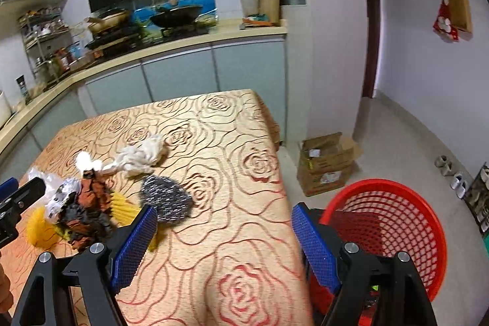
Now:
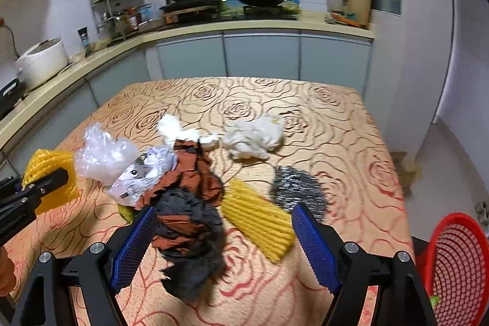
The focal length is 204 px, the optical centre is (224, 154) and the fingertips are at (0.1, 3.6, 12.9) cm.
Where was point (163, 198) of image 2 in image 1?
[67, 211]
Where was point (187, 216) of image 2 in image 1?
[78, 220]
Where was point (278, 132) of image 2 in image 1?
[156, 149]
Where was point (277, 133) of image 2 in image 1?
[155, 149]
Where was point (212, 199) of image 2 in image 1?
[108, 210]
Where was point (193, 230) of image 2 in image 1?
[85, 230]
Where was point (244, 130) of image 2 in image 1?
[127, 153]
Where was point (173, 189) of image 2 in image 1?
[70, 204]
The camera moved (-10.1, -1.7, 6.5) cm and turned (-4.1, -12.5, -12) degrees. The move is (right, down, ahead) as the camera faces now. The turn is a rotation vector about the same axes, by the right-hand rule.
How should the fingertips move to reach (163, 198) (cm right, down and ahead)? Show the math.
In image 1: (67, 211)
Lens distortion: too large to triangulate
Depth ≈ 15.1 cm
Right of the camera ≈ -4.7 cm
Down from the camera ≈ 3.5 cm
Offset = (right, down, depth) − fingertips = (-4.7, 3.5, 15.1) − (0.1, 3.6, 12.9) = (-4.8, -0.1, 2.2) cm
Between the fingers? no
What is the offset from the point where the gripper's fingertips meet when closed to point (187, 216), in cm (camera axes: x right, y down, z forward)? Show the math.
In image 1: (78, 220)
Lens distortion: too large to triangulate
Depth ≈ 13.9 cm
Right of the camera ≈ -2.7 cm
Down from the camera ≈ 4.4 cm
Offset = (right, down, depth) − fingertips = (-2.7, 4.4, 13.9) − (0.1, 3.6, 12.9) = (-2.8, 0.8, 1.0) cm
Between the fingers? maybe
